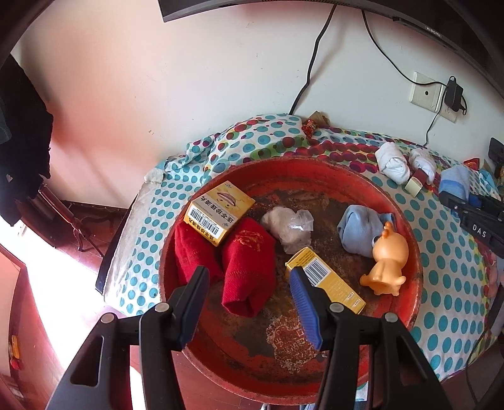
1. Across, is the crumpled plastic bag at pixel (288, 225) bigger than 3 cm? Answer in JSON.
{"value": true}
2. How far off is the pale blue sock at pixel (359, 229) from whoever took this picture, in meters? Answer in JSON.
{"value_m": 0.202}
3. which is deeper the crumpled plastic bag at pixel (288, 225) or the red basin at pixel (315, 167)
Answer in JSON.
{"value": "red basin"}
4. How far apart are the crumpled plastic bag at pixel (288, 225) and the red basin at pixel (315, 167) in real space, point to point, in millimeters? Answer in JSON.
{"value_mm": 124}
